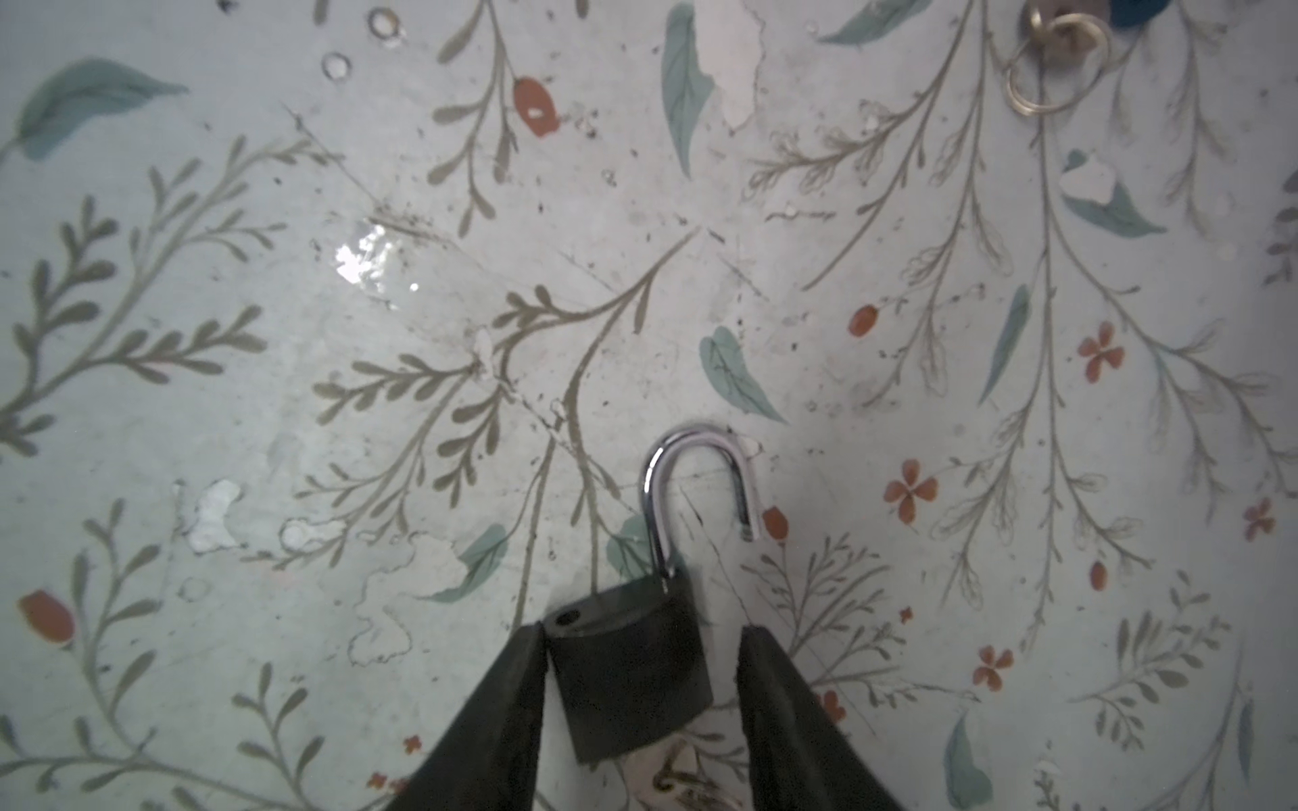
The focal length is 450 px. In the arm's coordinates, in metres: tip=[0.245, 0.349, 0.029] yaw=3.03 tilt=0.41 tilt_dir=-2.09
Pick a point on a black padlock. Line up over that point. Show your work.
Black padlock: pixel (624, 674)
Going straight down, the gripper lands at: (639, 651)
Error right in the picture ≈ -0.004 m
Error up in the picture ≈ 0.001 m
Picture right, in the arm's axes = (cos(yaw), sin(yaw)) = (cos(3.03), sin(3.03)) = (-0.994, 0.111)
Picture up, in the arm's axes = (-sin(yaw), cos(yaw)) = (-0.111, -0.994)
Move = error right · picture right + error up · picture up = -0.004 · (-0.994, 0.111) + 0.001 · (-0.111, -0.994) = (0.004, -0.001) m
Goal = tip + move = (0.245, 0.349) + (0.004, -0.001) = (0.249, 0.348) m
Distance to move = √(0.004² + (-0.001)²) = 0.004 m
Lined up already (within 0.02 m)? 0.004 < 0.02, so yes
